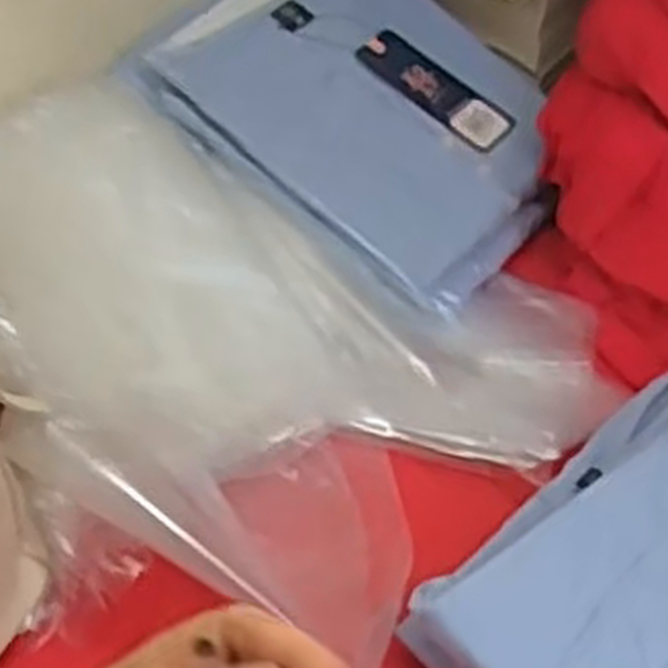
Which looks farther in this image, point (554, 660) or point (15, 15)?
point (15, 15)

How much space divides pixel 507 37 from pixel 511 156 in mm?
105

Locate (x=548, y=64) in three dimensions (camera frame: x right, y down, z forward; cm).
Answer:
(15.9, -20.1, 94.5)

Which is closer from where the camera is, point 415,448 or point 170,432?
point 170,432

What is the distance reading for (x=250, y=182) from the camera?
87.6cm

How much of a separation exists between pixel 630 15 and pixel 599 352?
0.222m

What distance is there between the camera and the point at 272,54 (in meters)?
0.921

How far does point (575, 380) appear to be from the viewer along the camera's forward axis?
797mm

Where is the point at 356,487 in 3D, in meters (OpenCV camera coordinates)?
(0.014, 0.095, 0.777)

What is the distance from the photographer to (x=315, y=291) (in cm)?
81.0

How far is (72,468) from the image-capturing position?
0.674 meters

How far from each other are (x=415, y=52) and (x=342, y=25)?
5.8 centimetres

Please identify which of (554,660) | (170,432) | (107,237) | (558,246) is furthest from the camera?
(558,246)

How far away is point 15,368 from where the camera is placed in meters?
0.722

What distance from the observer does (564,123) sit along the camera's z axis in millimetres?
832

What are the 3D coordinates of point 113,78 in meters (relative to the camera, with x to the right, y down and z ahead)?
(-0.158, -0.183, 0.892)

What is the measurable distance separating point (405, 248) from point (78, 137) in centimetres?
23.8

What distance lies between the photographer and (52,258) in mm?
793

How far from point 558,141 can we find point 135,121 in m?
0.289

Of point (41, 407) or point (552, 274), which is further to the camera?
point (552, 274)

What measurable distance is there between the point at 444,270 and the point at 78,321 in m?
0.251

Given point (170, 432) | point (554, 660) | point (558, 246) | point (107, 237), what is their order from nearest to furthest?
point (554, 660)
point (170, 432)
point (107, 237)
point (558, 246)

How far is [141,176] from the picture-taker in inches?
33.09
